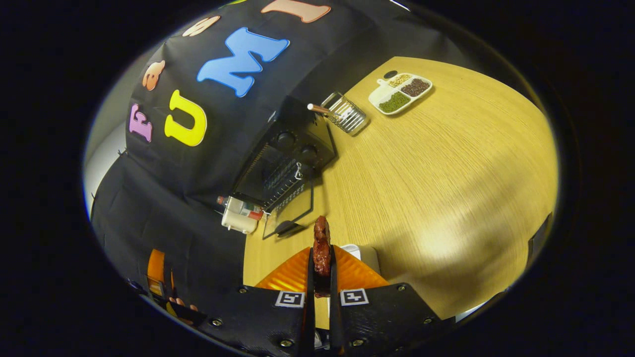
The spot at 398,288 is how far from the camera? 2 inches
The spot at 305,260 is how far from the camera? 4 inches
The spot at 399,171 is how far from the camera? 9 inches
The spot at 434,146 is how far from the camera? 8 inches
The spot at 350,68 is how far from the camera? 18 inches
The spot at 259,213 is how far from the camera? 23 inches
